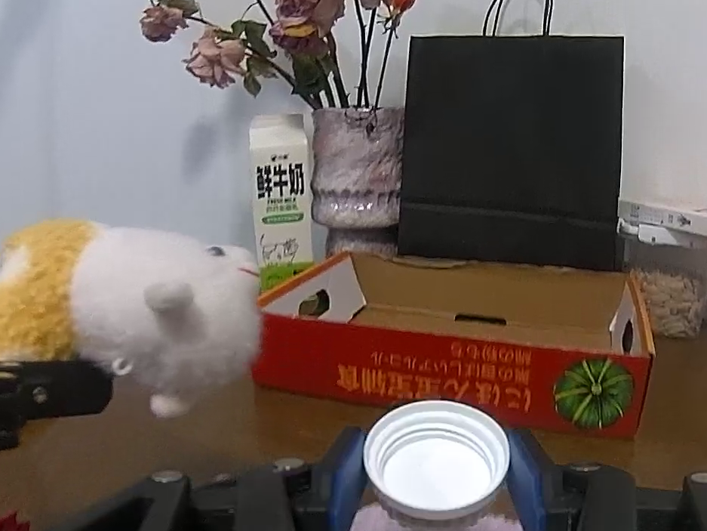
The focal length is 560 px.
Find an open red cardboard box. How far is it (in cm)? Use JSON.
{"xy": [459, 361], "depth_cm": 41.2}
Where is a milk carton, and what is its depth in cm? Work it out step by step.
Location: (283, 202)
Opposite edges: (252, 202), (311, 199)
Size in the image = sqrt((311 - 252)^2 + (202 - 199)^2) = 59 px
True size: about 7.3 cm
Distance = focal length * true size / size in the image = 560 * 7.3 / 59 = 69.3 cm
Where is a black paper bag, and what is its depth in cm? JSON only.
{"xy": [511, 157], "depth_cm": 59.8}
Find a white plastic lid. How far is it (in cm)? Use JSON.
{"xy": [436, 455], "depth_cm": 13.7}
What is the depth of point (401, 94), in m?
0.727
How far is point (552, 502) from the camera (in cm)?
9.7
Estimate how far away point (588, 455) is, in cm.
38.4
